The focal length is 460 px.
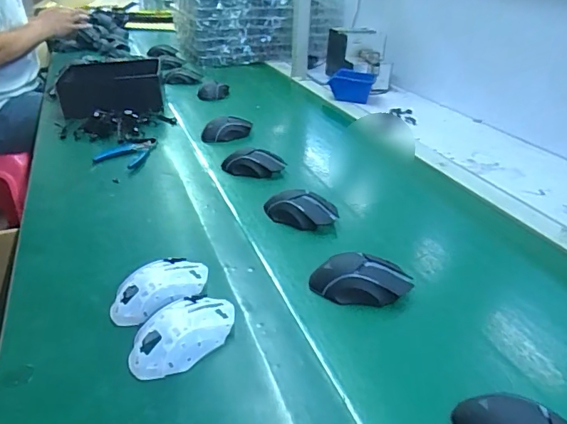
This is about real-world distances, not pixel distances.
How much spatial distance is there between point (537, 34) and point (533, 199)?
31.15 inches

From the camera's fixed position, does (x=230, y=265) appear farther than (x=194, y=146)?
No

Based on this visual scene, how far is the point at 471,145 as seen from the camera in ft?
3.31

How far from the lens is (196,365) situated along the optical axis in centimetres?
45.6

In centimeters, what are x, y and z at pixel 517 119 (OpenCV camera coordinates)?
(73.9, -29.2, 146.9)

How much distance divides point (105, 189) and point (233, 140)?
30.1cm

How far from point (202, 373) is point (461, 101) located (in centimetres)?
133.4

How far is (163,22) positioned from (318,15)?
0.87 meters

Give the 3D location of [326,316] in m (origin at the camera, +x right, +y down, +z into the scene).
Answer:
(0.049, 0.120, 0.529)

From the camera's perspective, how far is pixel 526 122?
1466 mm

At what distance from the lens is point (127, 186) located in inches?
30.92

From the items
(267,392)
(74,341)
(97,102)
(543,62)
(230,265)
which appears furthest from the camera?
(543,62)

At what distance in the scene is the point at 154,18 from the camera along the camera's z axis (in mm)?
2192

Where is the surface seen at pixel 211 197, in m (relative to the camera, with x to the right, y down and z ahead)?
(-0.118, -0.024, 0.764)

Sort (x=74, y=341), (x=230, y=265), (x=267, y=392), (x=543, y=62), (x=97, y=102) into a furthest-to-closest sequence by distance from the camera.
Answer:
(x=543, y=62), (x=97, y=102), (x=230, y=265), (x=74, y=341), (x=267, y=392)

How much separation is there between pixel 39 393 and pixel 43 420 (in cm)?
3.6

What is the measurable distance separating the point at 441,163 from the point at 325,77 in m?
0.68

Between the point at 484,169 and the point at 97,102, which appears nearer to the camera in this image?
the point at 484,169

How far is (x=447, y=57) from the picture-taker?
4.706ft

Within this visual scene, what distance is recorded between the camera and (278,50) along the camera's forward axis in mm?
1578

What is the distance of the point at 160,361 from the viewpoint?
17.43 inches

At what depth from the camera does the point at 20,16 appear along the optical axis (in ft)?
4.60

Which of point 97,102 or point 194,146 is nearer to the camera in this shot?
point 194,146
